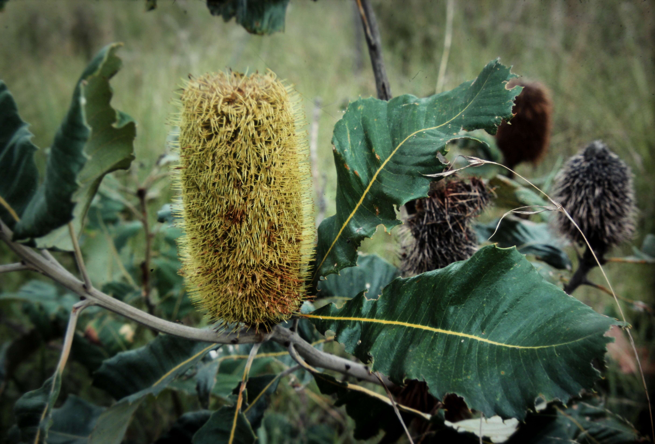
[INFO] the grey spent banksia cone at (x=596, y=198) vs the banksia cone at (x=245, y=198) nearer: banksia cone
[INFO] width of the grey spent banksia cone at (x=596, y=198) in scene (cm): 6.0
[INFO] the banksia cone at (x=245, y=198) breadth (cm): 6.7
